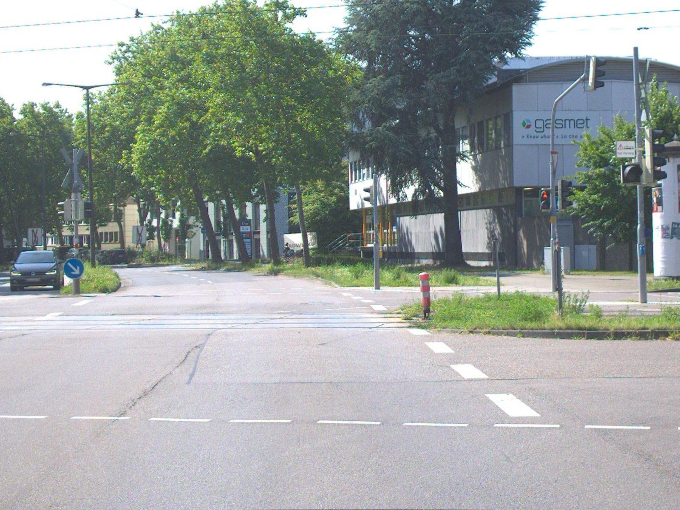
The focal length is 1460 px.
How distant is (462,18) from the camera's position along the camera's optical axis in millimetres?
64844

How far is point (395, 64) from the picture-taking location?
223 feet

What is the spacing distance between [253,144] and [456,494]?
62350 mm

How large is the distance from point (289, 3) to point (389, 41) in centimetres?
571

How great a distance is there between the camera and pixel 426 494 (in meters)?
8.55

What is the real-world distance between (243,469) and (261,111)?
172 feet

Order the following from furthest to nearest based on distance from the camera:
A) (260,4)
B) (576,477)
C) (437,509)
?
1. (260,4)
2. (576,477)
3. (437,509)

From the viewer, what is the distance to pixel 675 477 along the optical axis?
9.02 meters

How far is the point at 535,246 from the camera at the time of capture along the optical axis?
67.1 metres

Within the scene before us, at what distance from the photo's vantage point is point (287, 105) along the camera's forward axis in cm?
6024

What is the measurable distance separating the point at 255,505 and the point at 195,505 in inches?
13.5

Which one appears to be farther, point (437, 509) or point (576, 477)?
point (576, 477)

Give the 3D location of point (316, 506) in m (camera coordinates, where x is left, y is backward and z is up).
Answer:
(0.13, -8.14, -1.40)

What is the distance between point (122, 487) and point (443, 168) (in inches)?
2240

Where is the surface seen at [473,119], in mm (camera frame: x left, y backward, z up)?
(-6919, -75418, 7000)

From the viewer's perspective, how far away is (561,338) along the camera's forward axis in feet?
64.8

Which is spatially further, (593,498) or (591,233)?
(591,233)

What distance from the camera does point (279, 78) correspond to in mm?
64562

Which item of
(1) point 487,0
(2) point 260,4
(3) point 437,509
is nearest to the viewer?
(3) point 437,509

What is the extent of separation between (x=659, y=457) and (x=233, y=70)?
54379mm

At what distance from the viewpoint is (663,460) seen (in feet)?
31.6

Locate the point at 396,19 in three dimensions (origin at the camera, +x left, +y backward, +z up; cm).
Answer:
(-254, -6555, 1054)

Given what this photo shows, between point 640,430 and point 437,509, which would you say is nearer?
point 437,509
